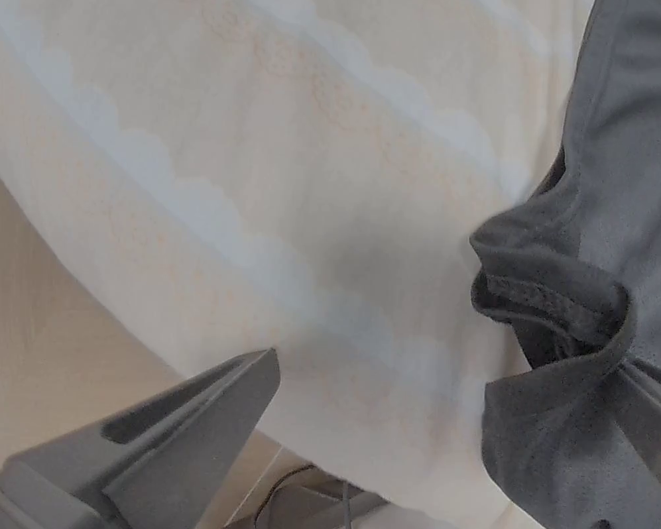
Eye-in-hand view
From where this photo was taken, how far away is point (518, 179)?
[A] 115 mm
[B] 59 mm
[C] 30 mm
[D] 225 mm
A
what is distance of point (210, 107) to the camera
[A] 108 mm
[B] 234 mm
A
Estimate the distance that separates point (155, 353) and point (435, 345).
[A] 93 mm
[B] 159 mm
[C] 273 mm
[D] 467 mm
A
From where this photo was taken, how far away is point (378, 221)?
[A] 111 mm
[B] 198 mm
A
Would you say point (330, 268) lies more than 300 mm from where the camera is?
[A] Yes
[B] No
B
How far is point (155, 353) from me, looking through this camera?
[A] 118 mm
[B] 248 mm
A
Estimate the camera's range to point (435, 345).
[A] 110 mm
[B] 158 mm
A
